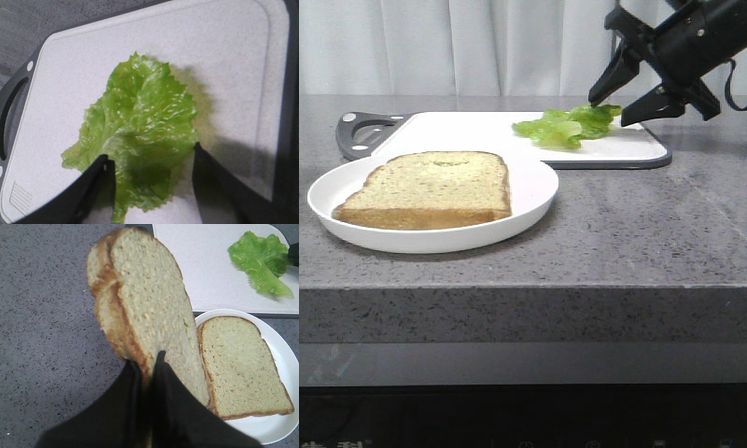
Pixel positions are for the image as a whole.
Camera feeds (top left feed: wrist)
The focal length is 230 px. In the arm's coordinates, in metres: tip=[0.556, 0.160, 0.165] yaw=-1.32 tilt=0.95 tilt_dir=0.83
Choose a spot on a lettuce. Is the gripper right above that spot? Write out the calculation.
Lettuce: at (141, 126)
Where the gripper would land: (160, 170)
Offset right in the picture ≈ -0.009 m
Offset up in the picture ≈ 0.025 m
Picture right, in the arm's axes = (cos(yaw), sin(yaw)) = (cos(-1.32), sin(-1.32)) = (0.248, -0.969)
Picture up, in the arm's axes = (-sin(yaw), cos(yaw)) = (0.969, 0.248)
Move = offset right · picture right + offset up · picture up = -0.009 · (0.248, -0.969) + 0.025 · (0.969, 0.248) = (0.022, 0.015) m
New position = tip + move = (0.556, 0.160) + (0.022, 0.015) = (0.578, 0.175) m
Length of the move = √(0.022² + 0.015²) = 0.027 m
Lined up (within 0.02 m)? 0.027 ≥ 0.02, so no
